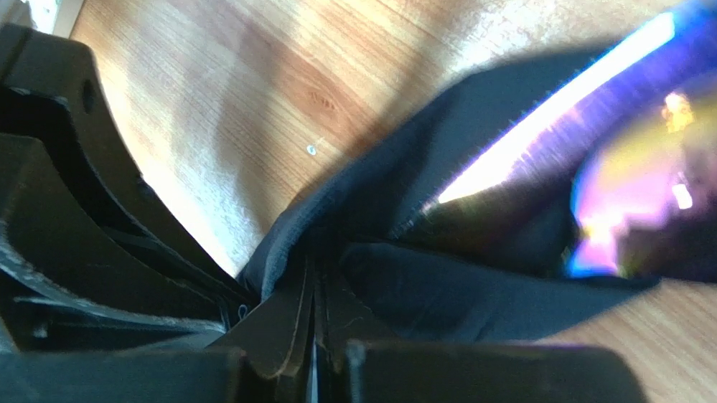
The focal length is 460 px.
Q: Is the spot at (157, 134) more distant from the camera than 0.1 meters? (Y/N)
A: Y
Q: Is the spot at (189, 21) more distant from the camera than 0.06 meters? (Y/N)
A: Y
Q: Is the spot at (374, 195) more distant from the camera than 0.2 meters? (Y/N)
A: N
